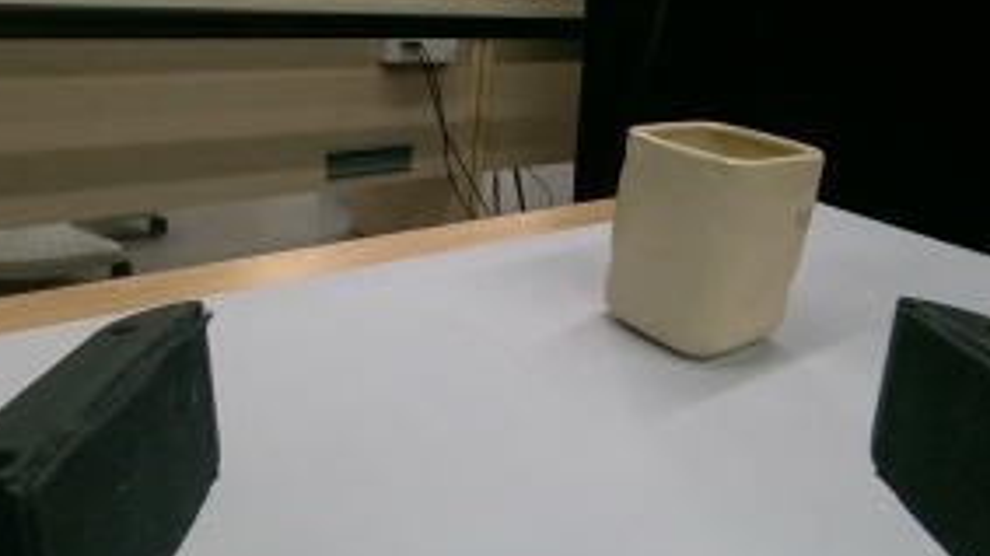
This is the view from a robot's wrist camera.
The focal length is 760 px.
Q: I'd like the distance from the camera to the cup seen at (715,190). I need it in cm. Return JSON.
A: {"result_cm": 35.8}
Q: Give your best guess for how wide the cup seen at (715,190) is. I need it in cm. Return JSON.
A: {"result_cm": 9.7}
